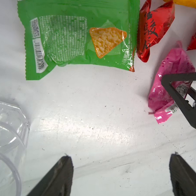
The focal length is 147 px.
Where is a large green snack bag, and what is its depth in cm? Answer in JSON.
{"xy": [77, 14], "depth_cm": 13.8}
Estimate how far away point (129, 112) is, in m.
0.239
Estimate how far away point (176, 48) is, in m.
0.222
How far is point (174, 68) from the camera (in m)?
0.223
